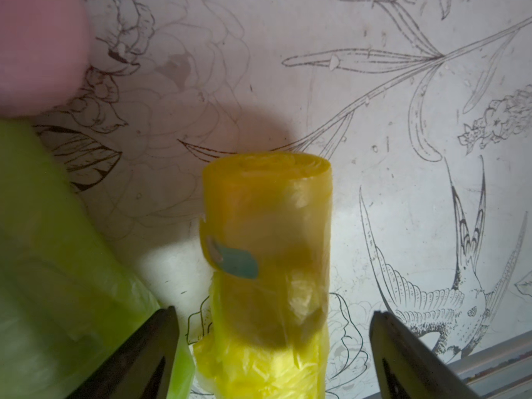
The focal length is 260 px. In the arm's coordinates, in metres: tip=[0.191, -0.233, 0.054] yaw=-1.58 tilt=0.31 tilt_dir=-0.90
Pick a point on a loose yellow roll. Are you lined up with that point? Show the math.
Loose yellow roll: at (266, 232)
Going straight down, the gripper lands at: (276, 325)
Error right in the image ≈ -0.002 m
Error up in the image ≈ 0.035 m
Image right, in the arm's axes = (cos(yaw), sin(yaw)) = (cos(-1.58), sin(-1.58)) = (-0.009, -1.000)
Image up, in the arm's axes = (-sin(yaw), cos(yaw)) = (1.000, -0.009)
Move = error right · image right + error up · image up = -0.002 · (-0.009, -1.000) + 0.035 · (1.000, -0.009) = (0.035, 0.002) m
New position = tip + move = (0.191, -0.233) + (0.035, 0.002) = (0.226, -0.231) m
Distance to move = √(0.035² + 0.002²) = 0.035 m
Lined up (within 0.02 m)? 0.035 ≥ 0.02, so no
